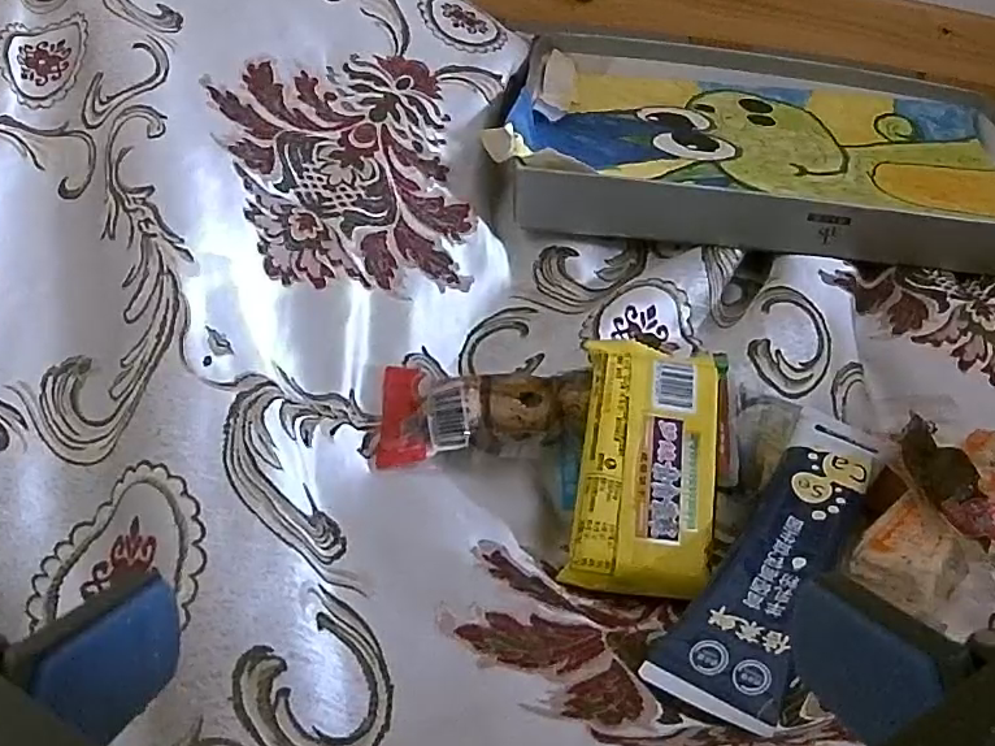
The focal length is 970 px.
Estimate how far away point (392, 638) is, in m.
0.281
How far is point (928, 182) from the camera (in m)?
0.589
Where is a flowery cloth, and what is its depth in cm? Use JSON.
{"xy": [27, 317], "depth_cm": 35.1}
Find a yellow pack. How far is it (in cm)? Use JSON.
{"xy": [648, 446], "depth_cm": 35.6}
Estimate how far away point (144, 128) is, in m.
0.410
